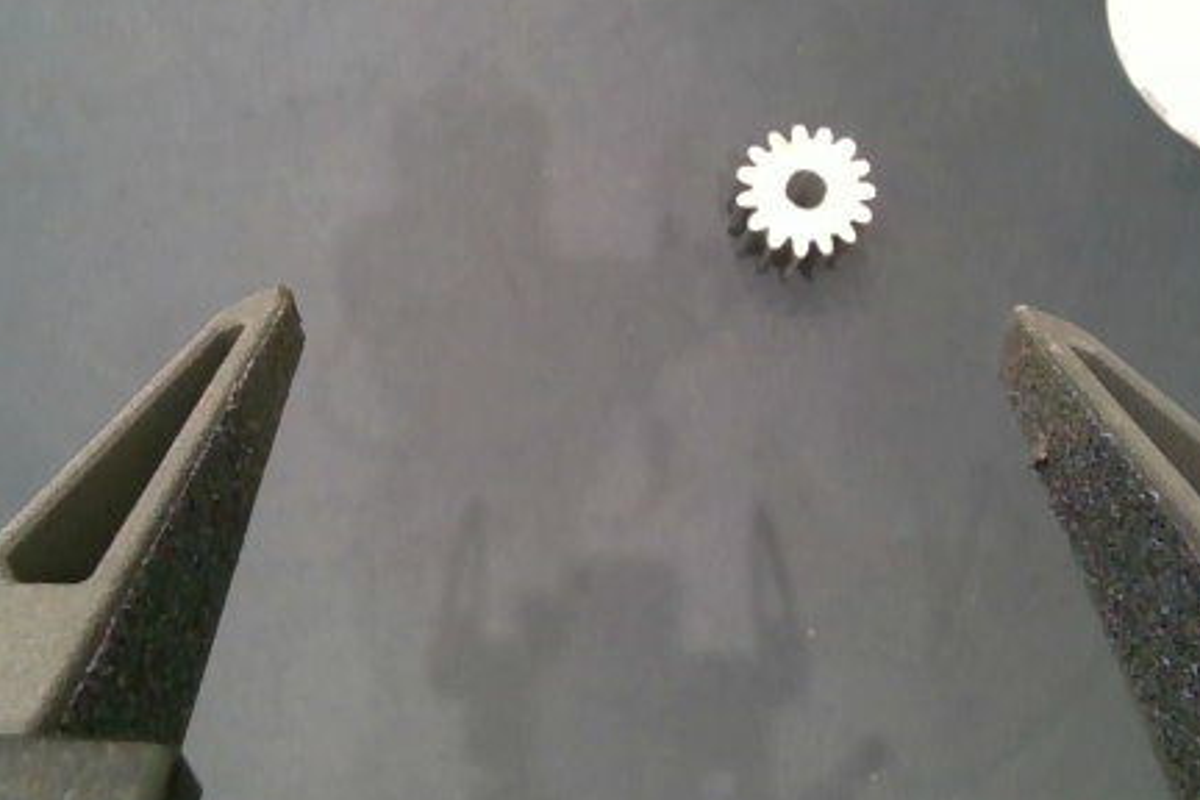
Input: Report the depth value at the smaller gear @ (801, 204). (Unit: cm)
Output: About 34.9 centimeters
Input: To grasp the smaller gear @ (801, 204), what opening width is needed in cm?
Output: About 4.8 centimeters
